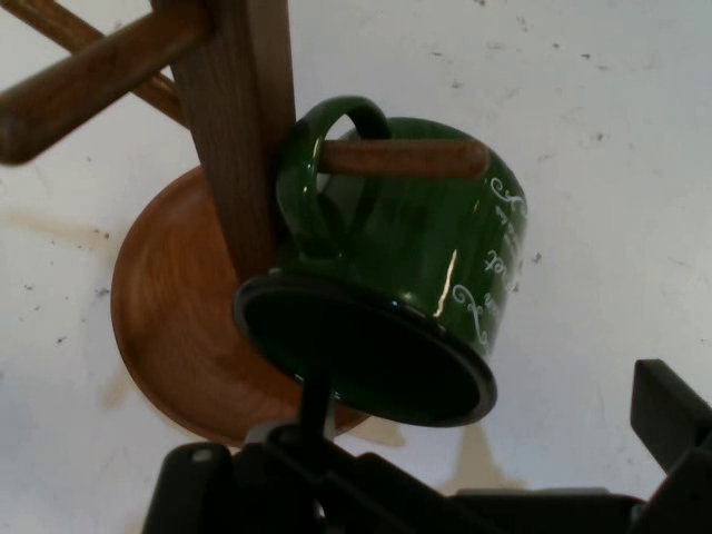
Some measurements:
**Question:** The surface at (69, 70) or the surface at (471, 158), which one's closer?
**Answer:** surface at (69, 70)

**Question:** I want to know how far the surface at (371, 159) is from the camera. Report lengths in cm. Leave out the unit.
**Answer:** 18.0

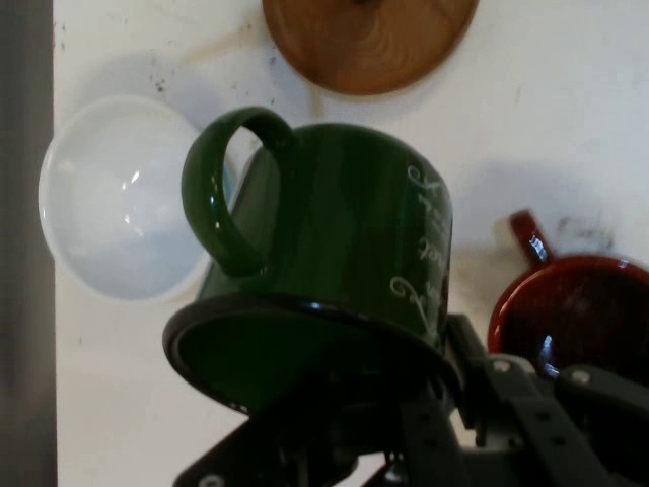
**Question:** The surface at (192, 35) or the surface at (595, 186), which one's closer?
**Answer:** surface at (595, 186)

**Question:** I want to know how far the surface at (471, 42) is from the camera. Report lengths in cm. Leave out the unit.
**Answer:** 40.5

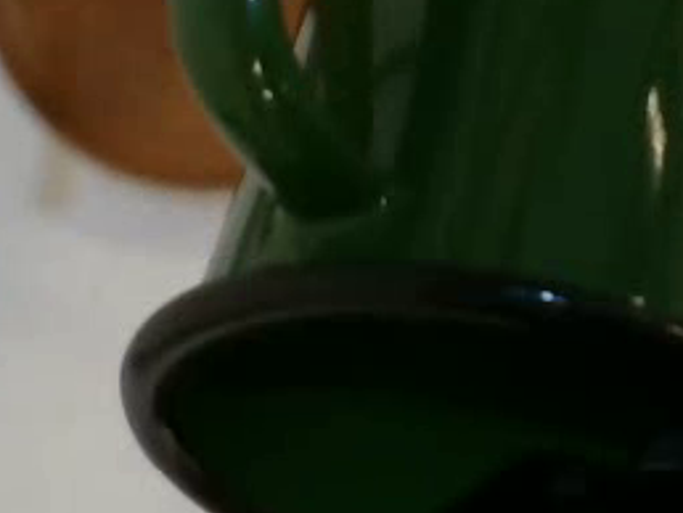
**Question:** The surface at (581, 218) or the surface at (205, 244), which one's closer?
**Answer:** surface at (581, 218)

**Question:** I want to know how far the surface at (488, 72) is from the camera. Report lengths in cm. Leave out the unit.
**Answer:** 14.5

